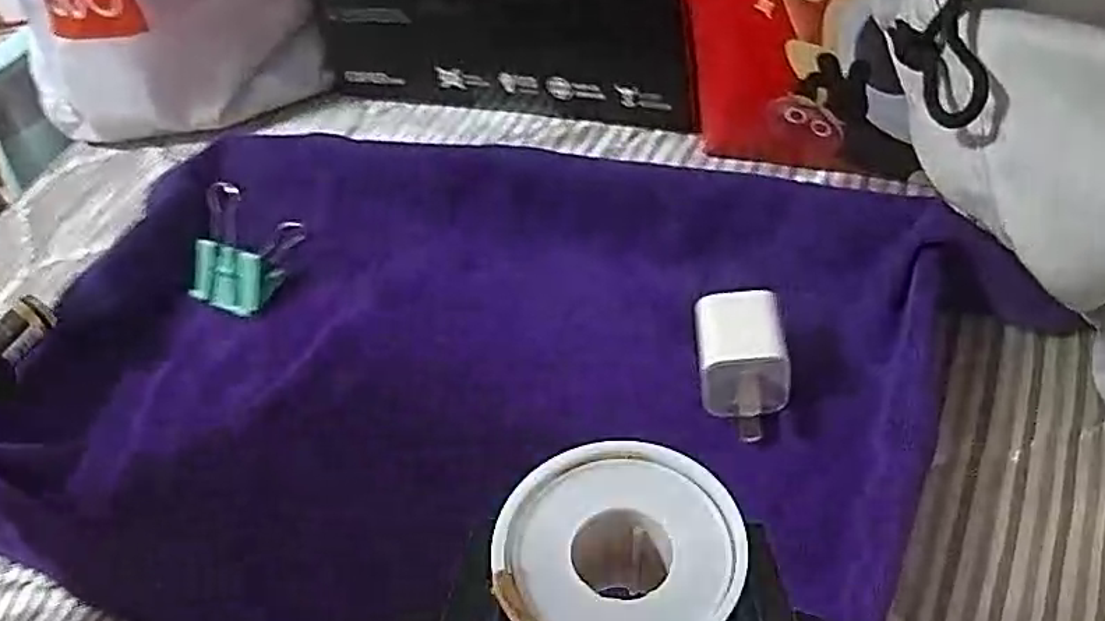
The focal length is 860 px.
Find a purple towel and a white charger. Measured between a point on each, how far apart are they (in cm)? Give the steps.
Purple towel: pixel (279, 484), depth: about 27.5 cm
White charger: pixel (737, 327), depth: about 25.9 cm
Offset across the image: about 16.1 cm
Depth offset = 27.5 - 25.9 = 1.6 cm
Distance = sqrt(offset across the image^2 + depth offset^2) = sqrt(16.1^2 + 1.6^2) = 16.2 cm
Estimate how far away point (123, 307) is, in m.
0.33
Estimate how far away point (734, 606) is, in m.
0.10
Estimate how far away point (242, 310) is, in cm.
33.4
